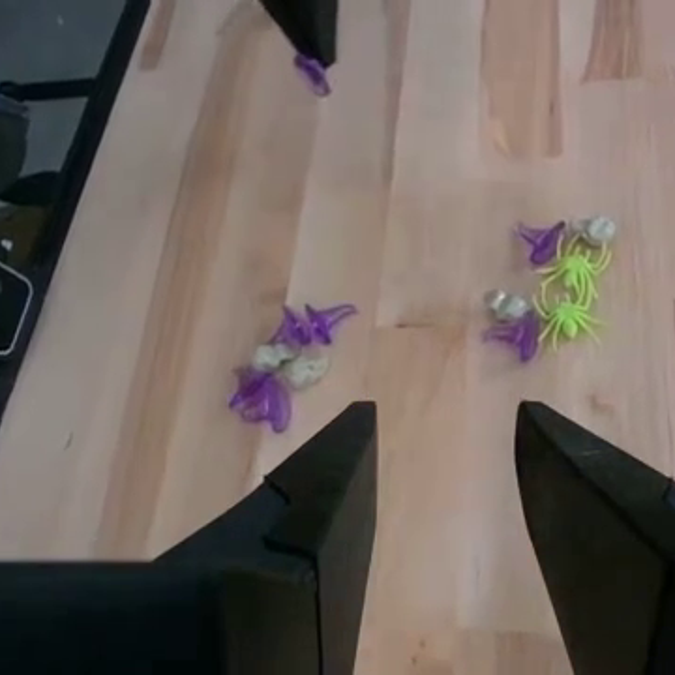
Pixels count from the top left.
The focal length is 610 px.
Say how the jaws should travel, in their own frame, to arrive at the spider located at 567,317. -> right by 6.0 centimetres; down by 3.0 centimetres; forward by 15.2 centimetres
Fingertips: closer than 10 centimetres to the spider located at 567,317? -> no
